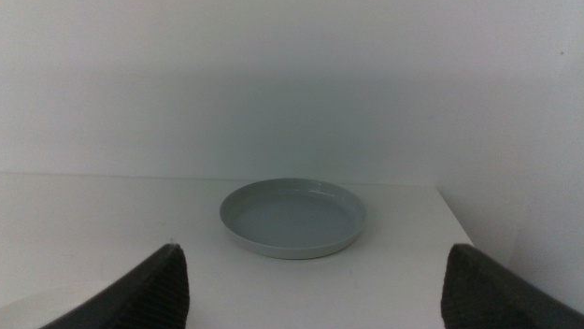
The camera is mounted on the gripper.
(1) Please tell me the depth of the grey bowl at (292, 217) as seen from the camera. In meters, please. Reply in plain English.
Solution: From where the picture was taken, the grey bowl at (292, 217) is about 0.555 m away.
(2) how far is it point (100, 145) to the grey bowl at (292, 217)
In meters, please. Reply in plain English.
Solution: In the real scene, point (100, 145) and the grey bowl at (292, 217) are separated by 0.323 m, point to point.
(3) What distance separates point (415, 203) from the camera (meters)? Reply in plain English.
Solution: The z-distance from the camera to point (415, 203) is 0.612 m.
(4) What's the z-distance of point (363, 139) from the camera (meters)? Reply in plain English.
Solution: Relative to the camera, point (363, 139) sits at a depth of 0.637 m.
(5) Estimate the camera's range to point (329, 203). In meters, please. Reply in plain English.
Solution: The camera sees point (329, 203) at a depth of 0.597 m.
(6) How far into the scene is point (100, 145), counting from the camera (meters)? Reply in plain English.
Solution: The camera's distance to point (100, 145) comes out to 0.645 m.
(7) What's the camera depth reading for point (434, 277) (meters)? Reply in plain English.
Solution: From the lens, point (434, 277) is about 0.450 m away.
